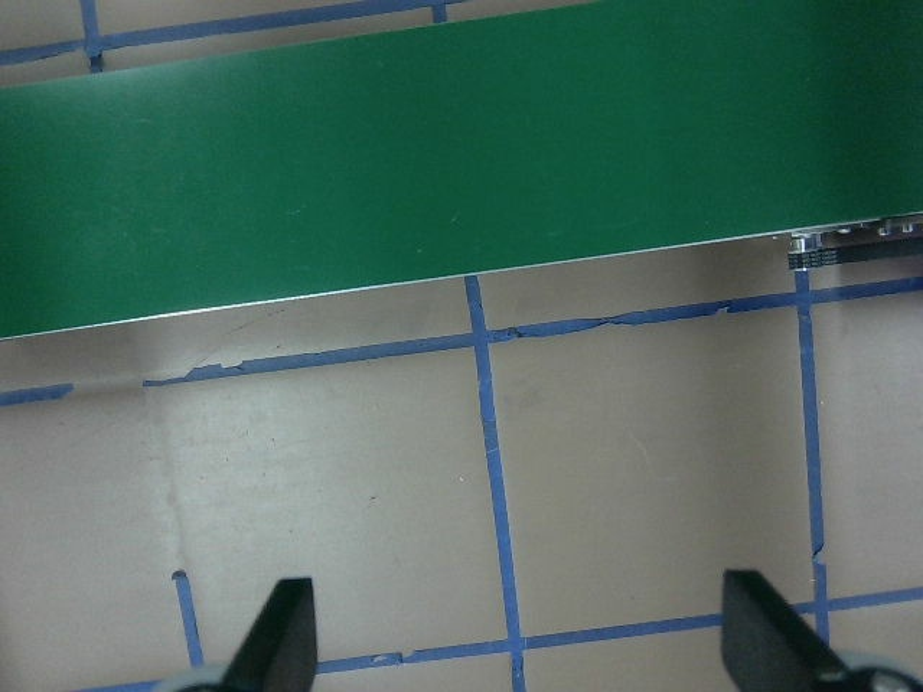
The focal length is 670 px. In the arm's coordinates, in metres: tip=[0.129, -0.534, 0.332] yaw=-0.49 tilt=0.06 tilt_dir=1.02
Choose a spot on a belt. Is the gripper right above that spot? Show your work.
Belt: pixel (433, 157)
Where the gripper would land: (480, 402)
Gap right in the picture ~ -0.028 m
Gap up in the picture ~ 0.162 m
Picture right, in the arm's axes = (cos(yaw), sin(yaw)) = (cos(-0.49), sin(-0.49)) = (0.882, -0.471)
Picture up, in the arm's axes = (-sin(yaw), cos(yaw)) = (0.471, 0.882)
Move = gap right * picture right + gap up * picture up = -0.028 * (0.882, -0.471) + 0.162 * (0.471, 0.882) = (0.052, 0.156) m
New position = tip + move = (0.129, -0.534) + (0.052, 0.156) = (0.181, -0.378) m
Distance to move = sqrt(0.052**2 + 0.156**2) = 0.164 m
Lined up (within 0.02 m)? 0.164 >= 0.02, so no
